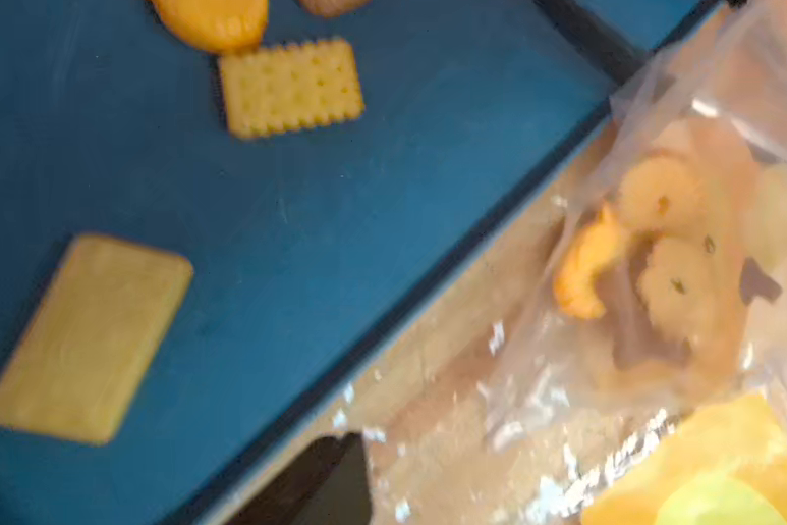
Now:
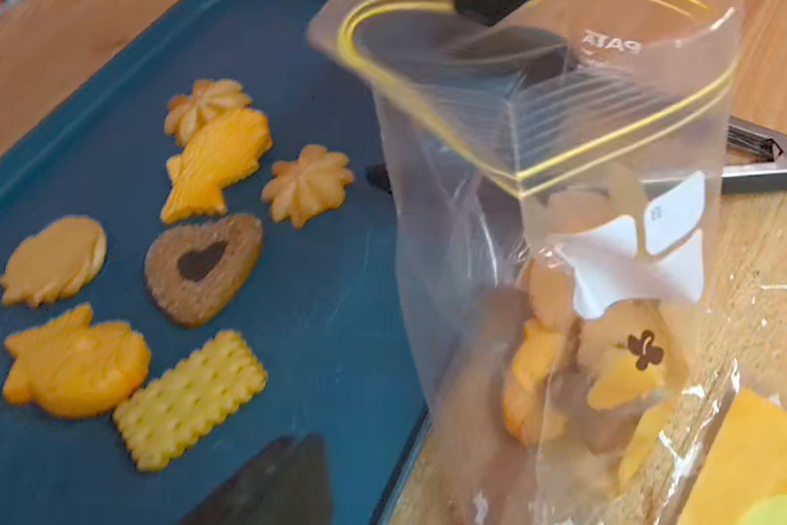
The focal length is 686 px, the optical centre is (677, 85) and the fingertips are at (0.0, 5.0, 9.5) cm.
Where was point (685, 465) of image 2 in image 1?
[671, 409]
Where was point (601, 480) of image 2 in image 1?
[603, 375]
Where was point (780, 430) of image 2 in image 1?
[759, 426]
